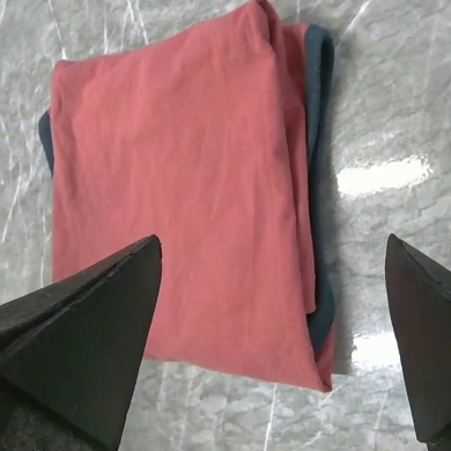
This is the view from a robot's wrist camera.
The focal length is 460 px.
The lateral offset of the cloth located at 180,140 from the gripper fingertips is 7.0 cm to the left.
The gripper's remaining advance to be level with the cloth located at 180,140 is 15.0 cm.
